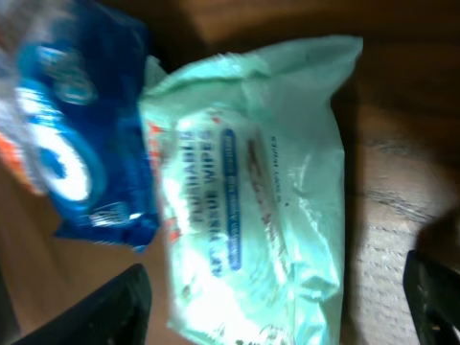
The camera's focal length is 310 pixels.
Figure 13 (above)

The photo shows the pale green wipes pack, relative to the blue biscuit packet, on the right.
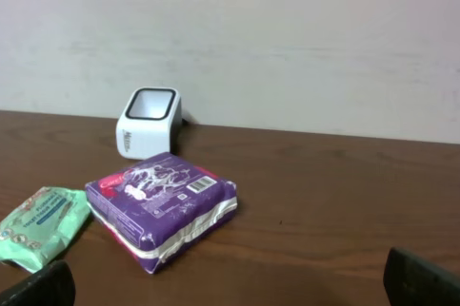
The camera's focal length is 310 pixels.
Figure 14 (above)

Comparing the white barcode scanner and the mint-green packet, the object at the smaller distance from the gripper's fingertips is the mint-green packet.
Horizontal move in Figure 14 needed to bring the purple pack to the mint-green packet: left.
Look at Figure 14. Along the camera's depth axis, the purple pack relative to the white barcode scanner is closer.
